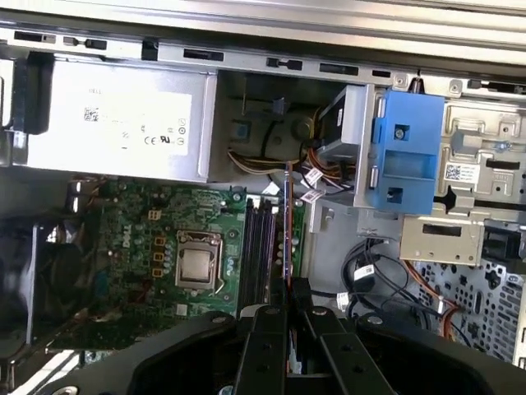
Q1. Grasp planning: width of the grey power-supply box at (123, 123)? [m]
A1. About 0.077 m.

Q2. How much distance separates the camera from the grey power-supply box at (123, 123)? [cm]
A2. About 22.8 cm.

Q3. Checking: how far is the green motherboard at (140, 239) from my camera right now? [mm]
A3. About 370 mm.

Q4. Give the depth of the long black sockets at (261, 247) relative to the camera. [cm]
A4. About 37.1 cm.

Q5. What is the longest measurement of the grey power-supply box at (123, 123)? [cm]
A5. About 11.5 cm.

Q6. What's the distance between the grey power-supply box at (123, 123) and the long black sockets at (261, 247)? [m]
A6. About 0.203 m.

